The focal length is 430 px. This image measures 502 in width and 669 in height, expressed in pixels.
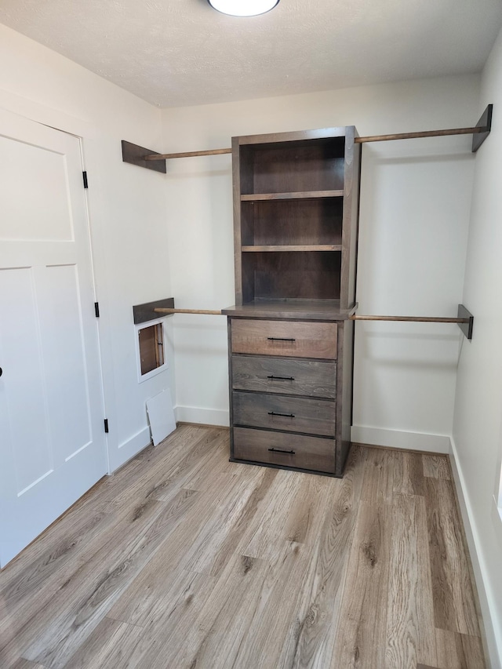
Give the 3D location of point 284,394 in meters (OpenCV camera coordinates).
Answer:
(0.20, 0.37, 2.60)

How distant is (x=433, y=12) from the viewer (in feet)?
5.73

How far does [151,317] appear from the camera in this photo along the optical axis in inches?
117

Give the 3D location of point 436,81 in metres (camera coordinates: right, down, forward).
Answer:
(1.08, -1.48, 2.50)

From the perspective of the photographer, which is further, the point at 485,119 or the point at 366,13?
the point at 485,119

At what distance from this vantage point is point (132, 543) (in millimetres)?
2041

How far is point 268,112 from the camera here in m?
2.84

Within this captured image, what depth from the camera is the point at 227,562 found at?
1913mm

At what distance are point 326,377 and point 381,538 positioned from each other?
0.87 m

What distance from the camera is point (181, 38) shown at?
1.96 meters

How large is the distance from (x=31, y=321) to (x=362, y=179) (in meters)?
2.09

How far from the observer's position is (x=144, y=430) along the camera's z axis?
302 cm

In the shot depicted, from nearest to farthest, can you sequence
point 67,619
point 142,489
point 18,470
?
point 67,619 → point 18,470 → point 142,489

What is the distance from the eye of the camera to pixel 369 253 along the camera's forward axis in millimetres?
2793

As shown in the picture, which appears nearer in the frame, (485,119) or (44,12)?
(44,12)

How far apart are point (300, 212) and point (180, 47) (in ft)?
3.89

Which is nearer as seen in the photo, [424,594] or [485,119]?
[424,594]

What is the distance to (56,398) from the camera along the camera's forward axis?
2.22 meters

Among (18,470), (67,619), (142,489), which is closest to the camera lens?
(67,619)

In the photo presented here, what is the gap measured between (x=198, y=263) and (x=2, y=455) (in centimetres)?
182

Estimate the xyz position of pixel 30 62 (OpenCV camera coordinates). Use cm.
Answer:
(-101, -125, 196)

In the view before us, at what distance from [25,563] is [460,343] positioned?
103 inches

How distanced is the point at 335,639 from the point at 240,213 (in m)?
2.18
